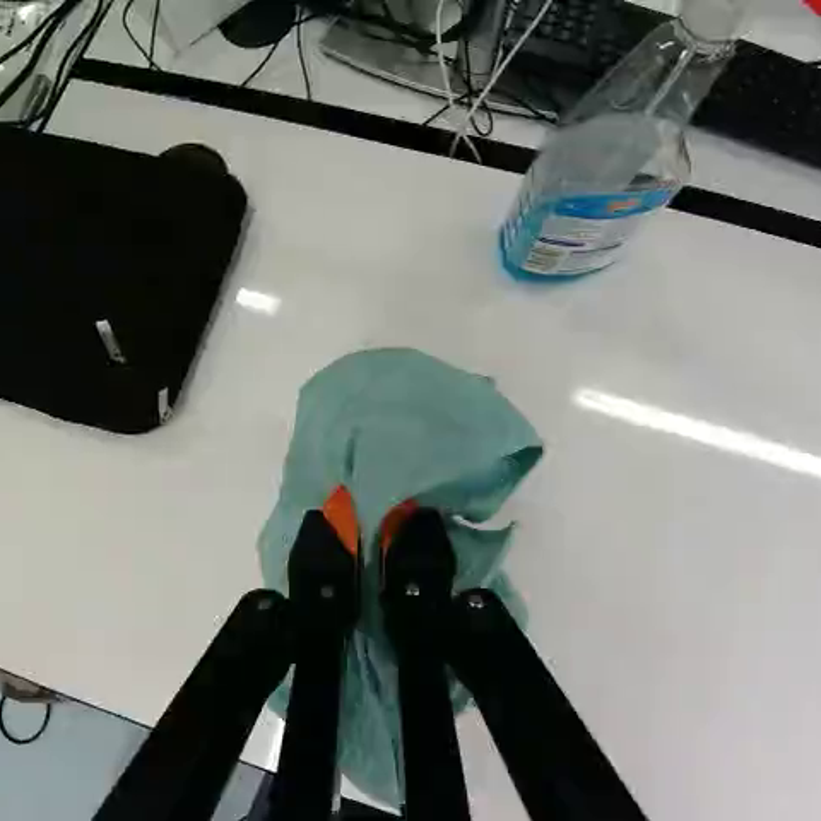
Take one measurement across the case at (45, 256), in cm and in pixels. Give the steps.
True span ≈ 24.6 cm
Edge pixels: (1, 396), (82, 140)
Span in the image = √((82 − 1)² + (396 − 140)²) = 269 px
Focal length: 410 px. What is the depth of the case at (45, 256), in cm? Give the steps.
Distance = focal length × true span / span in the image = 410 × 24.6 / 269 = 37.5 cm
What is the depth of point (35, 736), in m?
1.049
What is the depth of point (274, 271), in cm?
39.1
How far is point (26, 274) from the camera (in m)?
0.352
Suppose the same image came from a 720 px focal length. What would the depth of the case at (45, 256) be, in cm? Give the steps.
Distance = focal length × true span / span in the image = 720 × 24.6 / 269 = 65.8 cm
